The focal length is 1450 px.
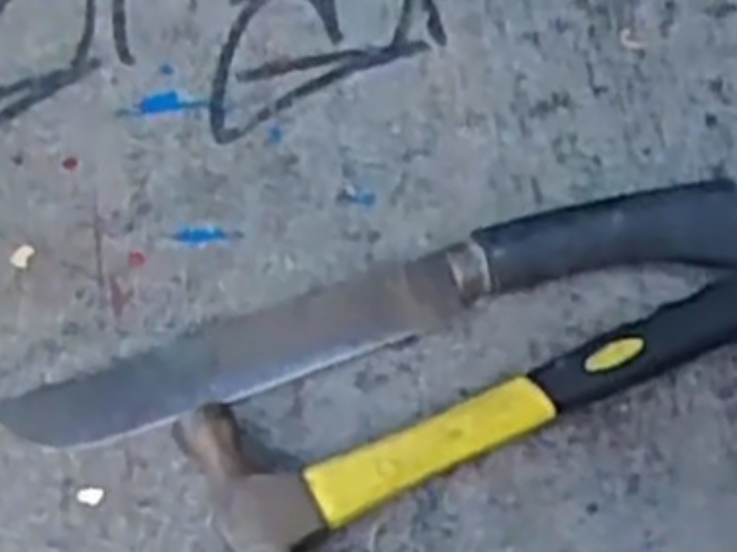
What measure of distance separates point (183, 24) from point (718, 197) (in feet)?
0.81

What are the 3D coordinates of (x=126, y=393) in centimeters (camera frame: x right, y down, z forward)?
(-9.3, 4.6, 55.9)

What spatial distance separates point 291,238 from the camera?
0.59 m

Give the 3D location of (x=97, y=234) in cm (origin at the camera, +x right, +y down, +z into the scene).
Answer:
(-11.2, -1.7, 59.3)

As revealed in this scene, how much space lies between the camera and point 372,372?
0.57 metres

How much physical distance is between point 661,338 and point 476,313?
7.0 cm

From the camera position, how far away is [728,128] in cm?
62.0

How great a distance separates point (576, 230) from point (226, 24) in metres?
0.19

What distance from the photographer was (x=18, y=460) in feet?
1.79

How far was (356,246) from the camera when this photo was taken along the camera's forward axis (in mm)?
595

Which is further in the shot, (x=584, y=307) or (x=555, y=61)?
(x=555, y=61)

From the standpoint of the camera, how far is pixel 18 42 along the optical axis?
0.64 m

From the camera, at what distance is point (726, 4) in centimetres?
65.5

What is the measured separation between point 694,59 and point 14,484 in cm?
33.9

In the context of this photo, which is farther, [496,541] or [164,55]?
[164,55]

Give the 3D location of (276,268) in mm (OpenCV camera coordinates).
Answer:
(-37, -3, 587)

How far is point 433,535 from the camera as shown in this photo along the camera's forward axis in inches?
21.03

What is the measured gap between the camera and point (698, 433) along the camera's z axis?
21.87 inches

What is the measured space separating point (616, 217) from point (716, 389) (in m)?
0.07

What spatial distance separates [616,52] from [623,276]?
116 mm

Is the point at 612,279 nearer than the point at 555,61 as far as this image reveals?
Yes
